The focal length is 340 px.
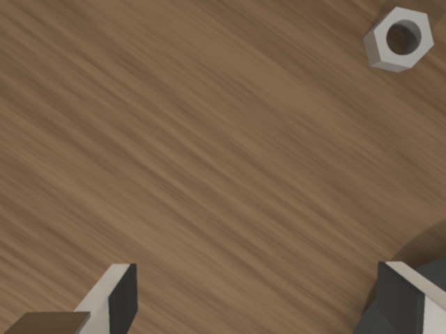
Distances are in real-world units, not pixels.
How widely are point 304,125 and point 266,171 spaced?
40 mm

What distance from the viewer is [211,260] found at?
239 mm

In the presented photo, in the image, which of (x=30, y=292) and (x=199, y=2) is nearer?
(x=199, y=2)

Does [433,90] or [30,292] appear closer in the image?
[433,90]

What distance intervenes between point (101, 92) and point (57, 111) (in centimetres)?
3.3

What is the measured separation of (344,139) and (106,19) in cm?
17.6

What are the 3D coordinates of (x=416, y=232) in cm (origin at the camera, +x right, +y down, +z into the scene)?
(13.3, 4.5, 23.3)

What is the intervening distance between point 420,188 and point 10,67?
0.943 feet

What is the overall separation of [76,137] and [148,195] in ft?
0.206

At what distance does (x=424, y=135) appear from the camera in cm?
22.6

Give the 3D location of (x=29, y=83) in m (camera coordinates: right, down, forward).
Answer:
(-0.131, -0.057, 0.229)

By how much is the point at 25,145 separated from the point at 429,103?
0.274 m

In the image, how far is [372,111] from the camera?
225 mm

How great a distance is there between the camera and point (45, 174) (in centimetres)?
23.5

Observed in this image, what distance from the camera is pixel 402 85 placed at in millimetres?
223

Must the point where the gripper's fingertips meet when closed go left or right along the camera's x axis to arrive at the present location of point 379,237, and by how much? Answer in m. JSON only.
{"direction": "right", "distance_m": 0.094}

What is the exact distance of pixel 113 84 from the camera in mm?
227

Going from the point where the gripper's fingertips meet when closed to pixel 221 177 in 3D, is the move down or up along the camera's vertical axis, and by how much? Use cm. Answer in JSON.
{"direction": "up", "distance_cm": 4.0}

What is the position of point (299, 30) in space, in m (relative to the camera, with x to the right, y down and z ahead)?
(0.050, -0.088, 0.221)

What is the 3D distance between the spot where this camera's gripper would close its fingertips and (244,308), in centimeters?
12.1

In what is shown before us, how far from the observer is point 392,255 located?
235 mm

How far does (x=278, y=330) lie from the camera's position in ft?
0.797

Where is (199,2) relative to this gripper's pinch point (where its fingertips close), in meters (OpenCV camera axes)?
(-0.029, -0.153, 0.086)

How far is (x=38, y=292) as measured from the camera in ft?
0.802
